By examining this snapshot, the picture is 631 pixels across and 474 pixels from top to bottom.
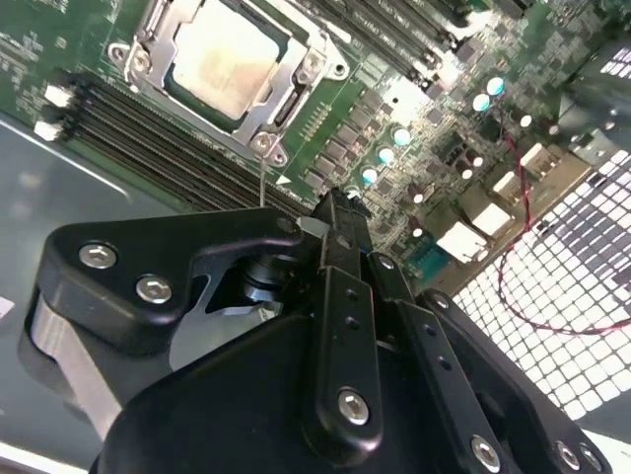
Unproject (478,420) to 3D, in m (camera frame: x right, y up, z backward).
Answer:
(0.030, -0.034, -0.071)

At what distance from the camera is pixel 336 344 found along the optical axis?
7.4cm

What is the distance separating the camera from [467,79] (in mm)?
191

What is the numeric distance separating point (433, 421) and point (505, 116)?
17.7 cm

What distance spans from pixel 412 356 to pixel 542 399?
0.035 m

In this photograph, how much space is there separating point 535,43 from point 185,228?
18.6 centimetres

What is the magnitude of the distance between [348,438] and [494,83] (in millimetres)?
182

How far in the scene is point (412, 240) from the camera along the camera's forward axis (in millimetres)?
239

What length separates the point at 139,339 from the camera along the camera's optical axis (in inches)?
2.60

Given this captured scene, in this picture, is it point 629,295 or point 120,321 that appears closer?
point 120,321

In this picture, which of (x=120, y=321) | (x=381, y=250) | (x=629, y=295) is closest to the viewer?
(x=120, y=321)

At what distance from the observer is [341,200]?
6.03 inches

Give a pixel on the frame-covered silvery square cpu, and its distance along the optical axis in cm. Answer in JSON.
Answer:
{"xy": [232, 59], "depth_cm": 18.3}

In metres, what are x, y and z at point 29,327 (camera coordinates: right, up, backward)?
(-0.055, -0.018, -0.075)

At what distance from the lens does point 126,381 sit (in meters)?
0.063

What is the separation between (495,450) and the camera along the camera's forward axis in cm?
6.6

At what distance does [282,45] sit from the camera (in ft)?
0.597

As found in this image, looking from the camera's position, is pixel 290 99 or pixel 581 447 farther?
pixel 290 99
